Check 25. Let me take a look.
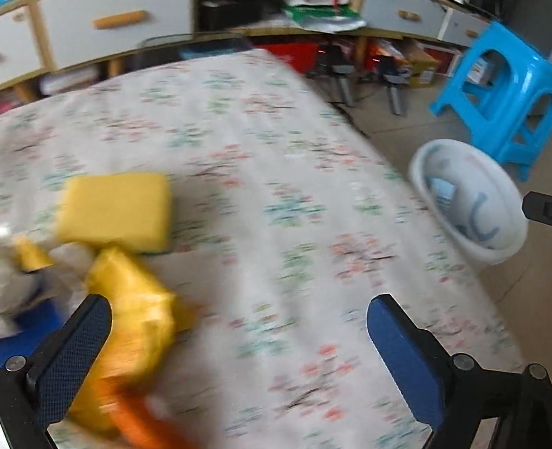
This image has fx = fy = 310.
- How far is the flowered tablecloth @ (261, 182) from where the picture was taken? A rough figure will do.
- Approx. 26 cm.
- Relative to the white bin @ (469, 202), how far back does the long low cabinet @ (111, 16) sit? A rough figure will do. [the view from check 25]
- Approx. 9 cm.
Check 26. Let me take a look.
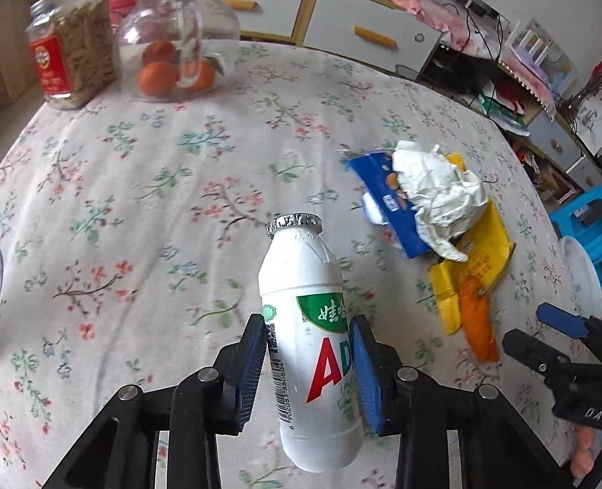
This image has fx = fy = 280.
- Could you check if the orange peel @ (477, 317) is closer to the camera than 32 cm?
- Yep.
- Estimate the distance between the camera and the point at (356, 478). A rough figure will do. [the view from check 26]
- Approx. 11 cm.
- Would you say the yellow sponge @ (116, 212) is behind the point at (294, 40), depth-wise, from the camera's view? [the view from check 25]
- Nope.
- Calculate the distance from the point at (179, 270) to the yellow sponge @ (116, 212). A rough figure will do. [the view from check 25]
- Approx. 6 cm.
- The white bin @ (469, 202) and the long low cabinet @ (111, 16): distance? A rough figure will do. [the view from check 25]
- Approx. 80 cm.
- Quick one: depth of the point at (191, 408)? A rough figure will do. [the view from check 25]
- Approx. 16 cm.
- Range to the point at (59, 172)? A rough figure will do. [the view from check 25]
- Approx. 23 cm.
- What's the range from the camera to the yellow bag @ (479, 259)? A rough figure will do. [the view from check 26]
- Approx. 20 cm.
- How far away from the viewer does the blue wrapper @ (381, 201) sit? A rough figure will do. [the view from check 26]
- Approx. 18 cm.
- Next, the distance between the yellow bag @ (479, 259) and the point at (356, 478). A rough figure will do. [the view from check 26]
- Approx. 19 cm.
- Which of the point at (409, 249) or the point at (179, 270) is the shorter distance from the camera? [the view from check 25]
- The point at (179, 270).
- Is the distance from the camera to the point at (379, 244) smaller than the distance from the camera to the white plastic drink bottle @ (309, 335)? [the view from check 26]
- Nope.
